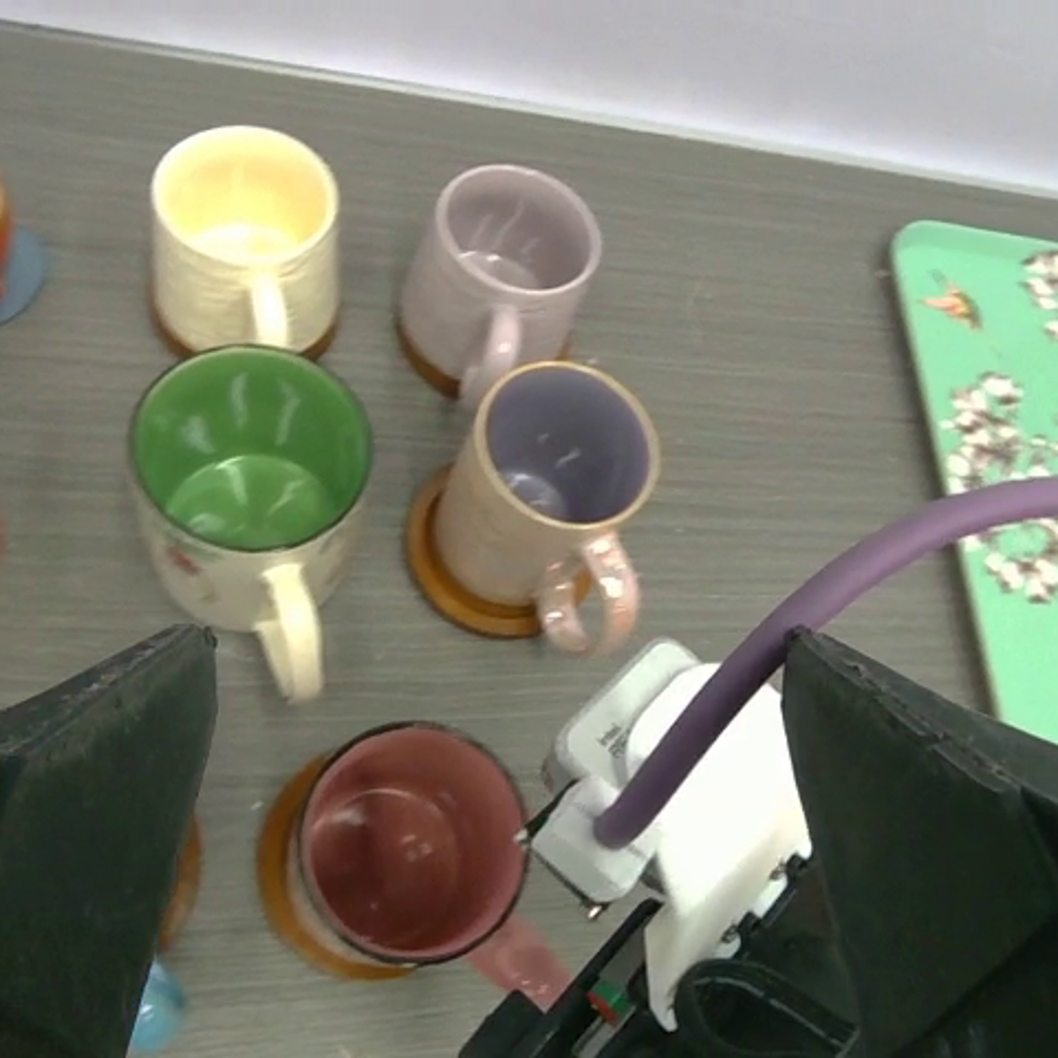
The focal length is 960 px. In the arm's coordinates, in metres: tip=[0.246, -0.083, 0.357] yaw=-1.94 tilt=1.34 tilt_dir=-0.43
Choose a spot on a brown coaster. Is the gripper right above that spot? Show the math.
Brown coaster: pixel (494, 618)
Going straight down, the gripper lands at: (319, 882)
Error right in the picture ≈ 0.081 m
Error up in the picture ≈ 0.137 m
Picture right, in the arm's axes = (cos(yaw), sin(yaw)) = (cos(-1.94), sin(-1.94)) = (-0.361, -0.933)
Picture up, in the arm's axes = (-sin(yaw), cos(yaw)) = (0.933, -0.361)
Move = error right × picture right + error up × picture up = 0.081 × (-0.361, -0.933) + 0.137 × (0.933, -0.361) = (0.099, -0.125) m
New position = tip + move = (0.246, -0.083) + (0.099, -0.125) = (0.345, -0.208) m
Distance to move = √(0.099² + (-0.125)²) = 0.159 m
Lined up (within 0.02 m)? 0.159 ≥ 0.02, so no
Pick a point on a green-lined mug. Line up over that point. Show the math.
Green-lined mug: pixel (247, 430)
Going straight down, the gripper lands at: (319, 882)
Error right in the picture ≈ -0.058 m
Error up in the picture ≈ 0.213 m
Picture right, in the arm's axes = (cos(yaw), sin(yaw)) = (cos(-1.94), sin(-1.94)) = (-0.361, -0.933)
Picture up, in the arm's axes = (-sin(yaw), cos(yaw)) = (0.933, -0.361)
Move = error right × picture right + error up × picture up = -0.058 × (-0.361, -0.933) + 0.213 × (0.933, -0.361) = (0.220, -0.023) m
New position = tip + move = (0.246, -0.083) + (0.220, -0.023) = (0.466, -0.106) m
Distance to move = √(0.220² + (-0.023)²) = 0.221 m
Lined up before moving (within 0.02 m)? 0.221 ≥ 0.02, so no
